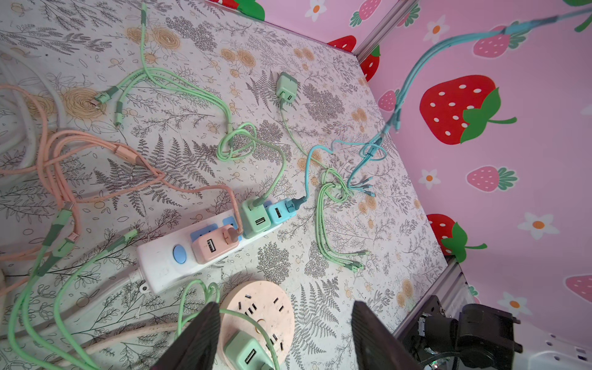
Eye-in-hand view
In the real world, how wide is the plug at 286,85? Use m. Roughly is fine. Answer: 0.05 m
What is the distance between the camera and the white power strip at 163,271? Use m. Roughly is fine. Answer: 0.22 m
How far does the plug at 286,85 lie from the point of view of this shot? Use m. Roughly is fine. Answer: 0.44 m
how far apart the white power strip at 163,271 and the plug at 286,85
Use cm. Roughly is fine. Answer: 38 cm
